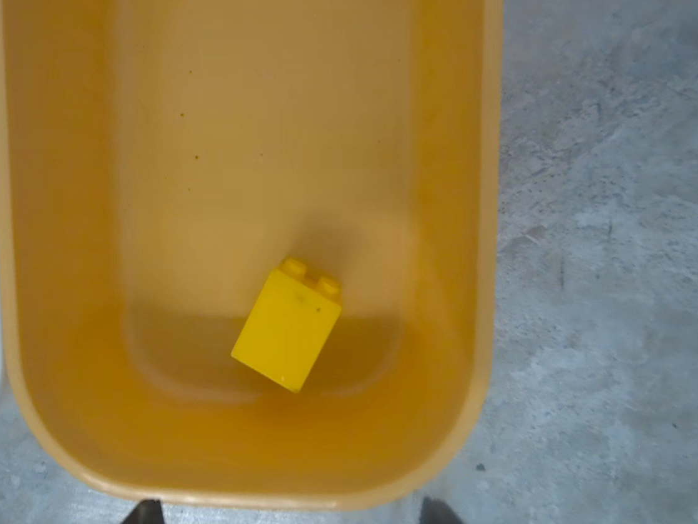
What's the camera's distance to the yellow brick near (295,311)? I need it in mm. 167 mm
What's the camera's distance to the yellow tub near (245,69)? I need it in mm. 194 mm
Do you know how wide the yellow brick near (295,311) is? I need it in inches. 1.2 in
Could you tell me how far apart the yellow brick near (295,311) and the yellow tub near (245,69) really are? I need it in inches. 4.3 in
